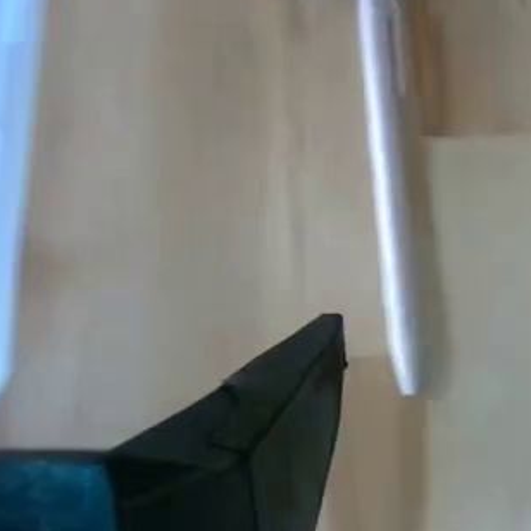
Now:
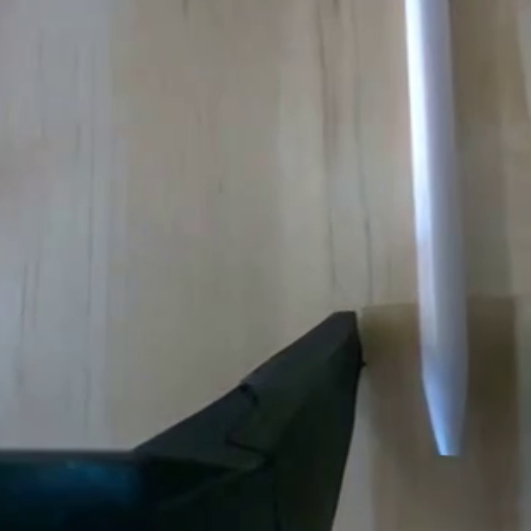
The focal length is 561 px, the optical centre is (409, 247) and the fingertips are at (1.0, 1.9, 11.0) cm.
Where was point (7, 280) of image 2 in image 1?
[71, 344]
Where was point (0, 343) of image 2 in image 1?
[66, 389]
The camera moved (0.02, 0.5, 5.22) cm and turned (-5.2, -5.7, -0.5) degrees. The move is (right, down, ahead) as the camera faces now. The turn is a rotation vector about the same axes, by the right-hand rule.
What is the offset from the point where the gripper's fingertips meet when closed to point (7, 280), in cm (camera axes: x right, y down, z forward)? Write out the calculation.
In image 1: (71, 344)
Lens distortion: small
With the camera's turn undone = (71, 344) rotated by (5.2, 5.7, 0.5) degrees = (146, 286)
Parallax in x = 146 - 7 = 139 px
Pixels from centre = 146 - 409 = -263 px
Depth = (focal length * move right - pixels from centre * move ahead) / parallax = (561 * 0.02 - (-263) * 5.22) / 139 = (11.22 - (-1372.86)) / 139 = 1384.08 / 139 = 10.0 cm
Right of the camera = (x - centre x) * depth / focal length = (7 - 409) * 10.0 / 561 = -7.2 cm
Down from the camera = (y - centre y) * depth / focal length = (280 - 247) * 10.0 / 561 = 0.6 cm
From the fingertips = (right, down, depth) - fingertips = (-7.2, 0.6, 10.0) - (1.0, 1.9, 11.0) = (-8.2, -1.3, -1.0) cm
Would the fingertips close on that exact spot? no
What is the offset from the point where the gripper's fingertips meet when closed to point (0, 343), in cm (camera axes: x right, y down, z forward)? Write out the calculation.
In image 1: (66, 389)
Lens distortion: small
With the camera's turn undone = (66, 389) rotated by (5.2, 5.7, 0.5) degrees = (143, 327)
Parallax in x = 143 - 0 = 143 px
Pixels from centre = 143 - 409 = -266 px
Depth = (focal length * move right - pixels from centre * move ahead) / parallax = (561 * 0.02 - (-266) * 5.22) / 143 = (11.22 - (-1388.52)) / 143 = 1399.74 / 143 = 9.8 cm
Right of the camera = (x - centre x) * depth / focal length = (0 - 409) * 9.8 / 561 = -7.1 cm
Down from the camera = (y - centre y) * depth / focal length = (343 - 247) * 9.8 / 561 = 1.7 cm
From the fingertips = (right, down, depth) - fingertips = (-7.1, 1.7, 9.8) - (1.0, 1.9, 11.0) = (-8.1, -0.2, -1.2) cm
Would the fingertips close on that exact spot? no
